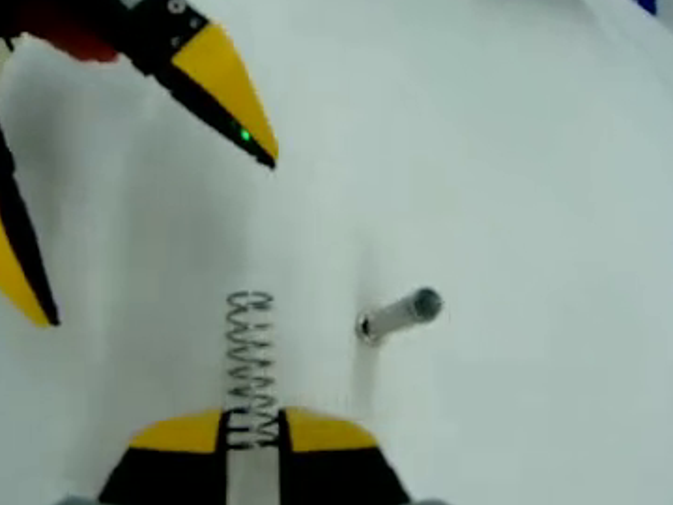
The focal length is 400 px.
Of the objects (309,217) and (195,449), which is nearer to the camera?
(195,449)

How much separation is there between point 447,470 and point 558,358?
89mm

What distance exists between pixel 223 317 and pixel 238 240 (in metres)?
0.04

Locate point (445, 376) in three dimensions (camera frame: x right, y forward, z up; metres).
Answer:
(0.054, 0.179, -0.059)

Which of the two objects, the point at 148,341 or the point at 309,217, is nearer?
the point at 148,341

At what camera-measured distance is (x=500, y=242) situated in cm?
20.9

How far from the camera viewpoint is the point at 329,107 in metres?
0.21

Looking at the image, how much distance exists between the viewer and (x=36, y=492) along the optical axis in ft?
0.38

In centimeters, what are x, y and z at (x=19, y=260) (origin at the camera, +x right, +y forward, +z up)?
(-9.0, 8.7, -0.4)

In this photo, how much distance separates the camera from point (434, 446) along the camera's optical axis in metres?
0.17

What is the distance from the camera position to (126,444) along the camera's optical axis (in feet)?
0.45

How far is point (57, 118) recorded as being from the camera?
0.571 feet

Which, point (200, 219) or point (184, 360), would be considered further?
point (200, 219)

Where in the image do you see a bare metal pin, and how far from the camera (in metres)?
[399,313], 0.135 metres

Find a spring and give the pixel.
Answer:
(249, 358)

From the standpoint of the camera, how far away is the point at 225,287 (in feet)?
0.56

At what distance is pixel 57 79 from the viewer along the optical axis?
18.1 cm

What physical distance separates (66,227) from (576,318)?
28.8 cm

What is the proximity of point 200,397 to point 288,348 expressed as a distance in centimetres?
4.4
